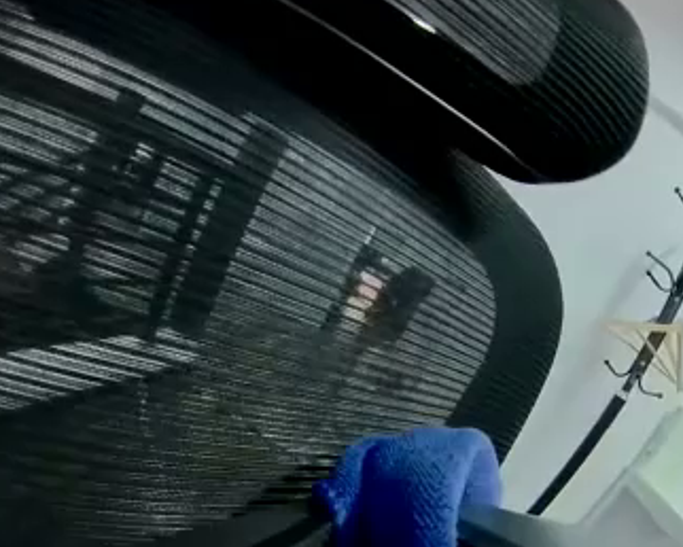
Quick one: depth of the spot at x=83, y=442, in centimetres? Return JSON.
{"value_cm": 8.4}
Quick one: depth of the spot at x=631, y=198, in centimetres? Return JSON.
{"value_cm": 99.4}
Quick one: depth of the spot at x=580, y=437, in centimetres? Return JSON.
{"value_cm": 95.7}
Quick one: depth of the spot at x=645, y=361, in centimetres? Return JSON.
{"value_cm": 74.1}
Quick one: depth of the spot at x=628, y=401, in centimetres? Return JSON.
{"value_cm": 90.8}
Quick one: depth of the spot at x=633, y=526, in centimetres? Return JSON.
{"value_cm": 73.8}
